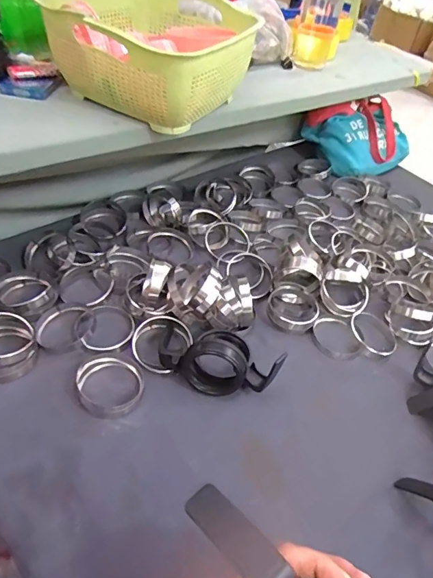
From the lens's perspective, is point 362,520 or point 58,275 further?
point 58,275

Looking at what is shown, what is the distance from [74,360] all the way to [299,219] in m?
0.44

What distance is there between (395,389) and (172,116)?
437mm

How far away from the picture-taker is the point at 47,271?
608 millimetres

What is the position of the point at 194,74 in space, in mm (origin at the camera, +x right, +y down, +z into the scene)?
(-24, -243, 495)

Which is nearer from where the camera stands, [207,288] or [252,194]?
[207,288]

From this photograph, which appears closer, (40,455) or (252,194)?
(40,455)

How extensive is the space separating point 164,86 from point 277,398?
380 mm

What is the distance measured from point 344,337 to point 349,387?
0.08 metres

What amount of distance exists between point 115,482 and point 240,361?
178 mm

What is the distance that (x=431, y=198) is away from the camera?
0.89 m

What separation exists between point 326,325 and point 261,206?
0.927 feet

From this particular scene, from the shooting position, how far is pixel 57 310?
0.56 meters

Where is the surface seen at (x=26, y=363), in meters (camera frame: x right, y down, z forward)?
(-0.213, 0.085, 0.493)

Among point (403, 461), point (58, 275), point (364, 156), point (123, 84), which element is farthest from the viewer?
point (364, 156)

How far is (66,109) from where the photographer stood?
59.6 centimetres

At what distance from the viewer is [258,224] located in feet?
2.34

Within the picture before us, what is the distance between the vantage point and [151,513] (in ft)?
1.35

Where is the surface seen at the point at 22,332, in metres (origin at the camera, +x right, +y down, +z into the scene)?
(-0.232, 0.053, 0.529)

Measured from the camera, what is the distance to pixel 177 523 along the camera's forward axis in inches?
16.05

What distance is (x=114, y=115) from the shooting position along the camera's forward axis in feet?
1.91

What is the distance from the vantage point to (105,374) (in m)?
0.51

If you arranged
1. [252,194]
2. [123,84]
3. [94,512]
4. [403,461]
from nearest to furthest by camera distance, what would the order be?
[94,512] → [403,461] → [123,84] → [252,194]
